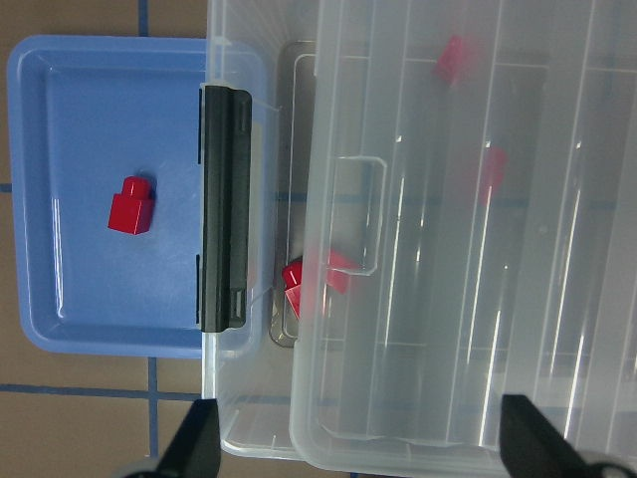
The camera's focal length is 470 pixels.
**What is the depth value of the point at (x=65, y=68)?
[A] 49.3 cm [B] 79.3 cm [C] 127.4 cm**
[A] 49.3 cm

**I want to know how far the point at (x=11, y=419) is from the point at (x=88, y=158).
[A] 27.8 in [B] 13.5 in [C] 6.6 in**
[B] 13.5 in

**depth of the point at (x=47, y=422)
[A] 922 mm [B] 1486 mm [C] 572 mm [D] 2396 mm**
[C] 572 mm

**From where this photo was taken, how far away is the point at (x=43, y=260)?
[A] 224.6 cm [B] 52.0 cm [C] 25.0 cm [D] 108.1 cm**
[B] 52.0 cm

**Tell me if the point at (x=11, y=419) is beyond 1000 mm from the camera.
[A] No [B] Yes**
[A] No

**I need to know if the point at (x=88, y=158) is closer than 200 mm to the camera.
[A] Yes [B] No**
[B] No

